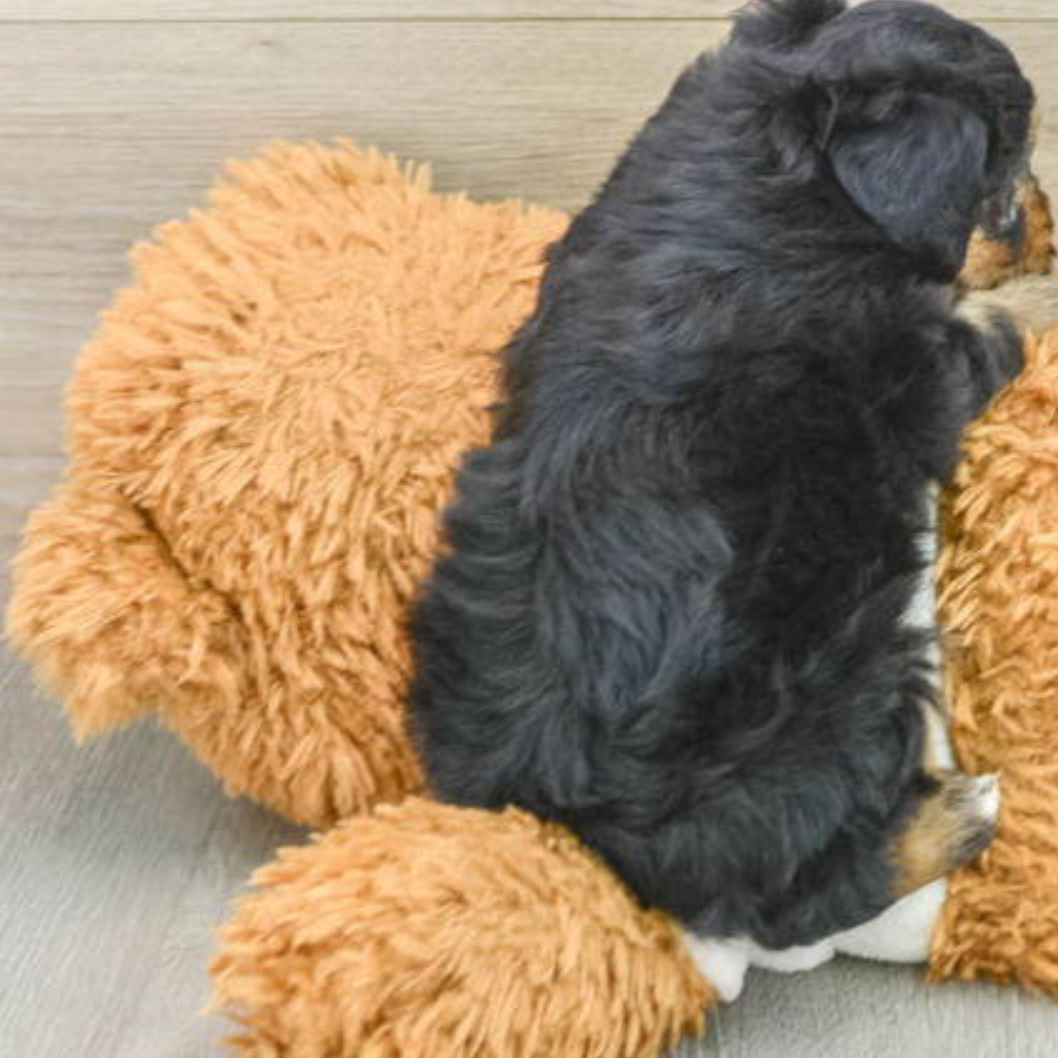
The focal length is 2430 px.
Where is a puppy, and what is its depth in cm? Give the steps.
Pixel: (746, 483)
Edges: (649, 904), (844, 3)
Apparent span = √((844 − 649)² + (904 − 3)²) = 922 px
Physical span ≈ 23.9 cm
Depth = focal length × physical span ÷ apparent span = 2430 × 23.9 ÷ 922 = 63.0 cm
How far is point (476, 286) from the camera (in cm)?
71.6
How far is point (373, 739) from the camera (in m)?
0.693
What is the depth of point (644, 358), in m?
0.624
